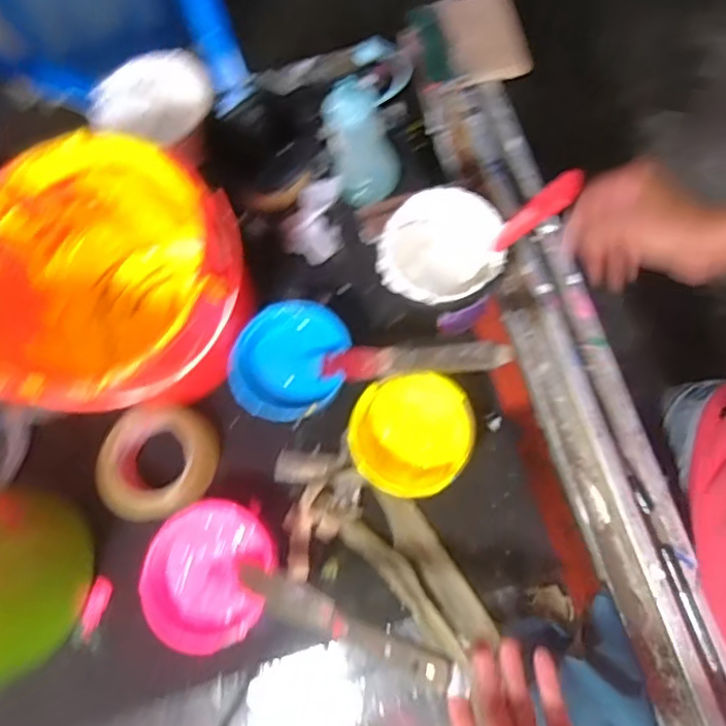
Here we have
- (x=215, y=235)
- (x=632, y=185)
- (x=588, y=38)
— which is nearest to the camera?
(x=632, y=185)

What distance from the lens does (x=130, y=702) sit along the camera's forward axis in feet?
2.121

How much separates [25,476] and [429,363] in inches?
16.94

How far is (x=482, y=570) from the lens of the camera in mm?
626

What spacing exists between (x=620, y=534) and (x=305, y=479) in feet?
1.055

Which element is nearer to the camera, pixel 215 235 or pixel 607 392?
pixel 215 235

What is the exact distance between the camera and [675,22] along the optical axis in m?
1.598

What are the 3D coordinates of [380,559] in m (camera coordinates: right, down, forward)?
(0.019, 0.191, 0.635)

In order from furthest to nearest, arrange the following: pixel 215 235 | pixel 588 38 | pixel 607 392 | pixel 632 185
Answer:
pixel 588 38 > pixel 607 392 > pixel 215 235 > pixel 632 185

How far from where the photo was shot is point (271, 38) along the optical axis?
207.5 cm

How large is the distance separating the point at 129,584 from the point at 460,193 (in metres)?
0.533

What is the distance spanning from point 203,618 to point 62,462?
226 mm

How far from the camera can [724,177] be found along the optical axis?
1.503m

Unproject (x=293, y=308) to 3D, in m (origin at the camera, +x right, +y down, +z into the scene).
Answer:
(-0.071, -0.060, 0.640)

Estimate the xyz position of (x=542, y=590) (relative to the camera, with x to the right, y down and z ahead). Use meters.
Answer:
(0.174, 0.213, 0.605)

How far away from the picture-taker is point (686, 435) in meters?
0.624

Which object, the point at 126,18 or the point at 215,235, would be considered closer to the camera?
the point at 215,235

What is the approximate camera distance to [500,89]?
0.702 m

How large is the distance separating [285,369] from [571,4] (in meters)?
1.628

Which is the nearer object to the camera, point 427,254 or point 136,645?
point 427,254

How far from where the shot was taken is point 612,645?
58.1cm

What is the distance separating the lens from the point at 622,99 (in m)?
1.441

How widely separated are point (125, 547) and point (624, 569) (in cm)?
52.2
